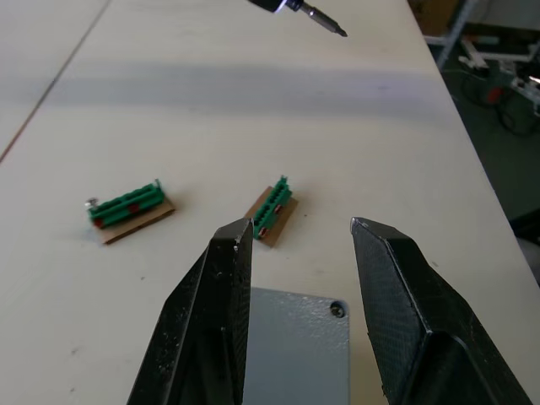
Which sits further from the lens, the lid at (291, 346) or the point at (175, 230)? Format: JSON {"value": "point at (175, 230)"}
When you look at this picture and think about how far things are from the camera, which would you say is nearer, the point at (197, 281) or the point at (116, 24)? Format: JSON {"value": "point at (197, 281)"}
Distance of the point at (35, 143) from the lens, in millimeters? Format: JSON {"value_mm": 264}
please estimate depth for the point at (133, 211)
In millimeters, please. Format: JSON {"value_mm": 219}
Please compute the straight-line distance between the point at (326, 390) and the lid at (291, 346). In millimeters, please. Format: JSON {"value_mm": 21}
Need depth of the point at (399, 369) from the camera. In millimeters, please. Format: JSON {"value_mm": 66}
